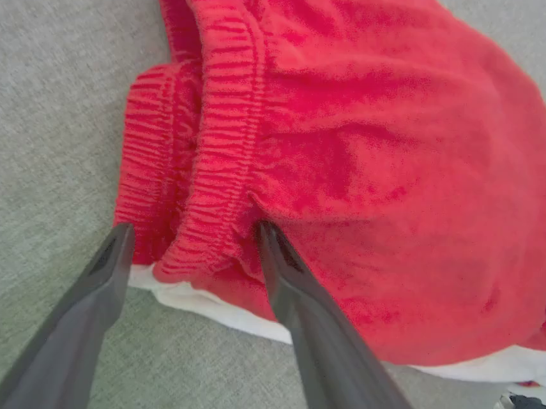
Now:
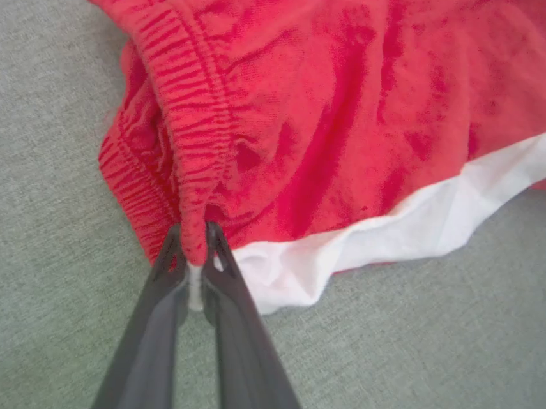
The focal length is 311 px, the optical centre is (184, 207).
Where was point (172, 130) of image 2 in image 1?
moved
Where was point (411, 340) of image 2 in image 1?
out of view
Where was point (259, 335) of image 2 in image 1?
on the gripper
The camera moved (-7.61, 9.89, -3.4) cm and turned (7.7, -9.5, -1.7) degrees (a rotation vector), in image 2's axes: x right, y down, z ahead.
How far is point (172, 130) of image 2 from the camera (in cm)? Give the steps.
In image 1: it moved, so can't triangulate
Depth: about 9.9 cm
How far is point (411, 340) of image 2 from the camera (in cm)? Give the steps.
In image 1: out of view, so can't triangulate
Depth: about 13.6 cm
